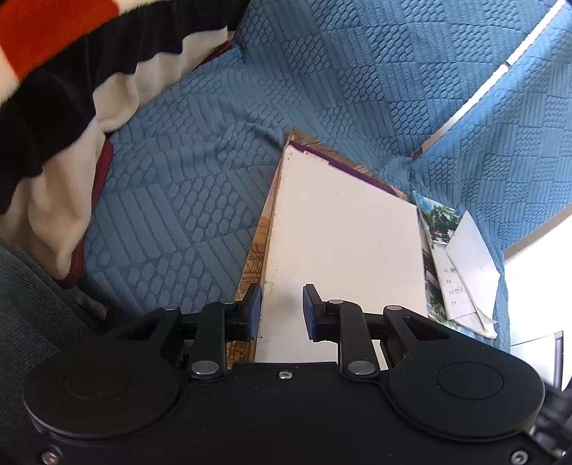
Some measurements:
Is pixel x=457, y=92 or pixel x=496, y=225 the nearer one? Of pixel x=457, y=92 and pixel x=496, y=225, the one in front from the camera's view is pixel x=457, y=92.
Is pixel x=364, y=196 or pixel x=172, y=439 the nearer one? Of pixel x=364, y=196 and pixel x=172, y=439, the one in front from the camera's view is pixel x=172, y=439.
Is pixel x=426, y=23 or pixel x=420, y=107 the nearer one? Of pixel x=426, y=23 and pixel x=420, y=107, the one in front from the camera's view is pixel x=426, y=23.
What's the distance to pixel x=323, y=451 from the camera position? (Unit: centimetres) From where the picture was taken, pixel x=323, y=451 is about 3.5 centimeters away.
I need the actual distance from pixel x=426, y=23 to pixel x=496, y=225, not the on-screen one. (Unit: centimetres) From pixel x=426, y=23 to pixel x=496, y=225 it is 42.9 centimeters.
